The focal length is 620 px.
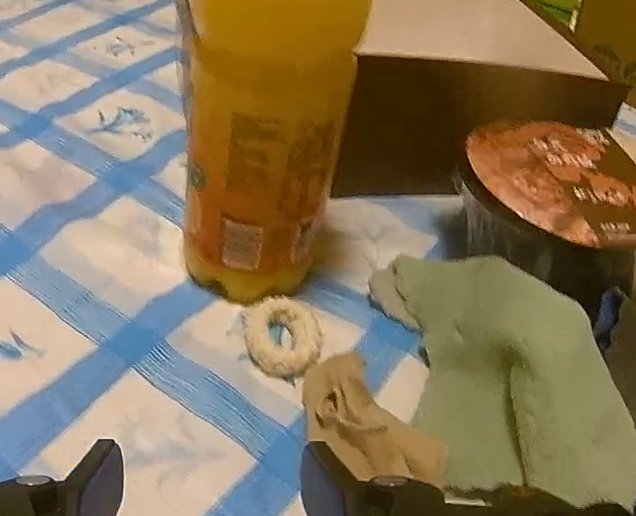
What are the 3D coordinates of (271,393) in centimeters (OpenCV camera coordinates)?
(-2.5, 7.5, 33.5)

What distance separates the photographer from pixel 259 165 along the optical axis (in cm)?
31.5

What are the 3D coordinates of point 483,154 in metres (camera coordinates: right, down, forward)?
(0.106, -0.066, 0.383)

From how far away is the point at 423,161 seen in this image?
0.457 metres

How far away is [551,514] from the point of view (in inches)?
3.48

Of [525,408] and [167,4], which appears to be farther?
[167,4]

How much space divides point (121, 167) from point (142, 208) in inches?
2.09

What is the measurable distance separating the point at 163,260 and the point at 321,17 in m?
0.196

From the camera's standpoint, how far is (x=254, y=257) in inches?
14.14

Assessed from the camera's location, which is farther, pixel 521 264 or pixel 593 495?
pixel 521 264

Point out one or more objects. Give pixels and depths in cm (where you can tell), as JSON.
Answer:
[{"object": "lidded noodle bowl", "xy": [591, 194], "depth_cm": 37.2}, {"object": "orange juice bottle", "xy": [276, 111], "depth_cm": 29.5}, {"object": "dark box", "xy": [463, 111], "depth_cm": 42.9}, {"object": "green cloth", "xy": [520, 383], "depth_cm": 30.0}, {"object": "white fluffy ring", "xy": [282, 337]}, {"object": "crumpled beige sock", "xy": [354, 426], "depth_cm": 28.1}]

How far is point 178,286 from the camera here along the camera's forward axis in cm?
38.1

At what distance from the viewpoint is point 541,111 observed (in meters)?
0.443

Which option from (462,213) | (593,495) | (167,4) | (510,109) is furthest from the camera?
(167,4)

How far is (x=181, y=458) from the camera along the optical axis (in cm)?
29.6

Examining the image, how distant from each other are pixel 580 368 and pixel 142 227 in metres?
0.294

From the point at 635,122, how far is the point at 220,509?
631mm

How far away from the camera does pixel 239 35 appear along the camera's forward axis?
271mm
